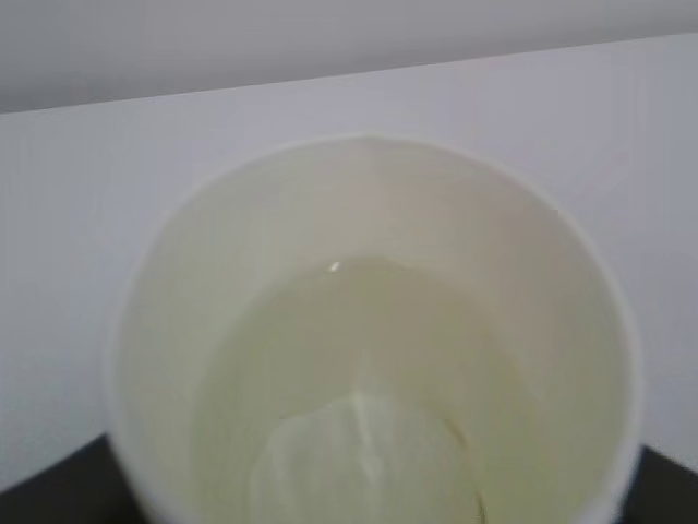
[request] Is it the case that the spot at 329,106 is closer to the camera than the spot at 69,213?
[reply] no
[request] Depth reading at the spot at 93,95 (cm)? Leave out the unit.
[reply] 33.4
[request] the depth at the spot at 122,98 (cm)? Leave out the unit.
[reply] 33.9
